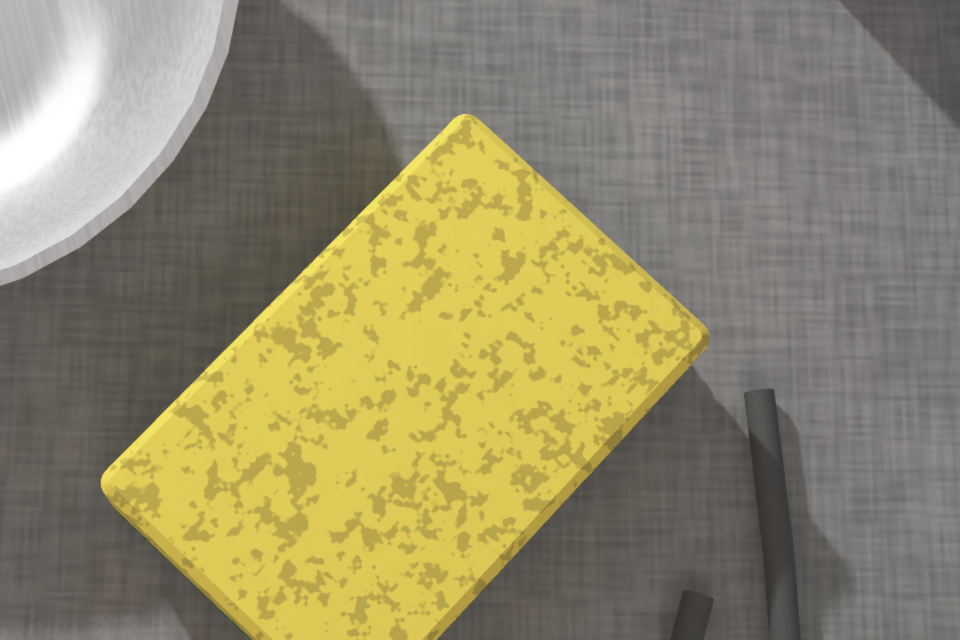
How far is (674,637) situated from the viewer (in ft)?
1.499

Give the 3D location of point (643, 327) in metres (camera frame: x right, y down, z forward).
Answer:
(0.033, 0.002, 0.445)

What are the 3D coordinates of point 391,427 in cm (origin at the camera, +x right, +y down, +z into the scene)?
(-1.8, 2.1, 43.6)

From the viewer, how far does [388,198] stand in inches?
17.57

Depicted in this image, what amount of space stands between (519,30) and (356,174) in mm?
49

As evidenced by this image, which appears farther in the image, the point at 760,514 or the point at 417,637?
the point at 760,514

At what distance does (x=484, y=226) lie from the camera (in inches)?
17.58

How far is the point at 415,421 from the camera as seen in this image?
0.437 m

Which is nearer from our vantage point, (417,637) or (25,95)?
(417,637)

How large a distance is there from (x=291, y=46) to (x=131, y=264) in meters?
0.060

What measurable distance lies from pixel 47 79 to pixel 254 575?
12.1cm

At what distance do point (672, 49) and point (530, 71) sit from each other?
32 millimetres

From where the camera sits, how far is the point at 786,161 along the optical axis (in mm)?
486

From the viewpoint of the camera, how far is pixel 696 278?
47.9 centimetres

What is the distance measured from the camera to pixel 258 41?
0.482 metres

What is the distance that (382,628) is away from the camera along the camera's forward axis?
428 mm

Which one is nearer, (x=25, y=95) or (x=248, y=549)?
(x=248, y=549)

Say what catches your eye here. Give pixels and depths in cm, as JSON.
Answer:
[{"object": "sponge", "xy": [407, 405], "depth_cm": 43.7}]
